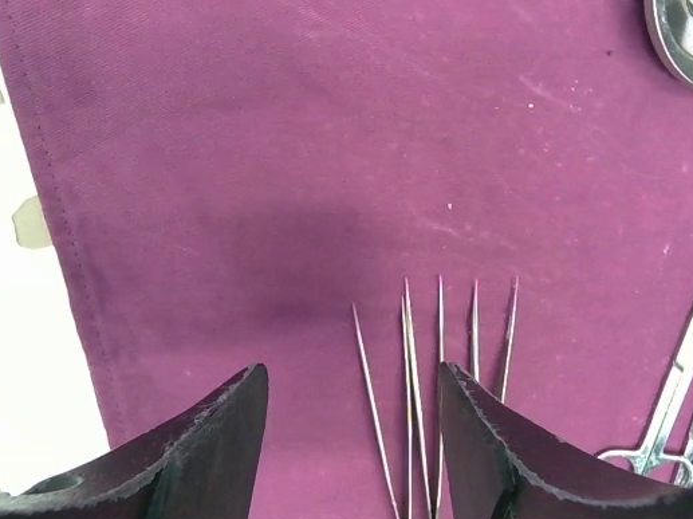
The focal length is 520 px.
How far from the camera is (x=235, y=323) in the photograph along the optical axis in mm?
182

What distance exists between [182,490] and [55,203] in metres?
0.117

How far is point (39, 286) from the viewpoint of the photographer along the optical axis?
172 millimetres

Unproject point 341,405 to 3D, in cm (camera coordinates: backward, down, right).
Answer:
(-19.6, 5.5, -0.2)

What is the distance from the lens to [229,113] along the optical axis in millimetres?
162

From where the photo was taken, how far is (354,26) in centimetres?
15.9

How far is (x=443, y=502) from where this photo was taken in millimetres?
216

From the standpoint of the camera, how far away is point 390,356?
0.192 metres

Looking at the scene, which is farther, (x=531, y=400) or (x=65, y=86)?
(x=531, y=400)

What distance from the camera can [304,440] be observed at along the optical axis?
19.9 centimetres

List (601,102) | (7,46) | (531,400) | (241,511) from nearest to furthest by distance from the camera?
(241,511)
(7,46)
(601,102)
(531,400)

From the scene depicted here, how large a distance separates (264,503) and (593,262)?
159mm

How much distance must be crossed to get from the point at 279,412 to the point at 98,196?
0.314 feet

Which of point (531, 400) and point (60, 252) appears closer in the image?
point (60, 252)

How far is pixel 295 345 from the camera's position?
0.187 metres

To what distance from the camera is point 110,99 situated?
15.8 cm

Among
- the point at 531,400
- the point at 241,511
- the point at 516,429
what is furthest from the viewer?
the point at 531,400

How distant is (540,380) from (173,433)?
0.511ft

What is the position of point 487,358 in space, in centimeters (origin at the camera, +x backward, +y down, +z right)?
(-19.8, 3.9, 5.5)

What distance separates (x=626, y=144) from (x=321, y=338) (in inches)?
5.05

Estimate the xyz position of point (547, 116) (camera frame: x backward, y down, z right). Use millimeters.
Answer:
(-173, -48, 68)

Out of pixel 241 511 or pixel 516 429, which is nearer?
pixel 516 429

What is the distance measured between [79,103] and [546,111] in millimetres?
145
